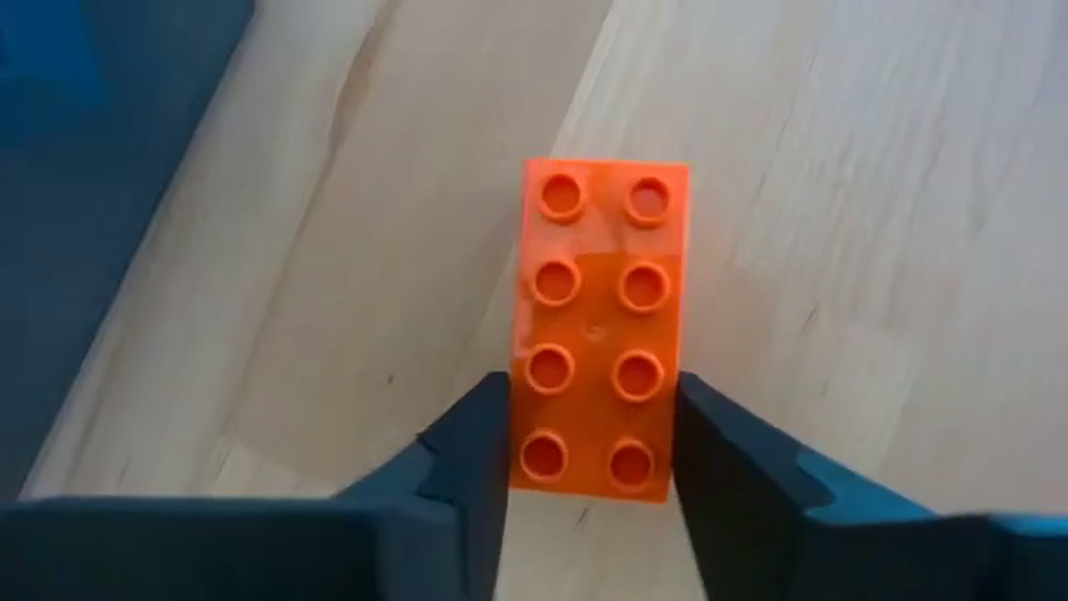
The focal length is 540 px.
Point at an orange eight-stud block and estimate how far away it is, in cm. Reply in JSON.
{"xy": [603, 326], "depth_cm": 10.0}
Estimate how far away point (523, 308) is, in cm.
10.2
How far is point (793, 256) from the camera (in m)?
0.122
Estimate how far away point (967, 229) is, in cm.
12.0
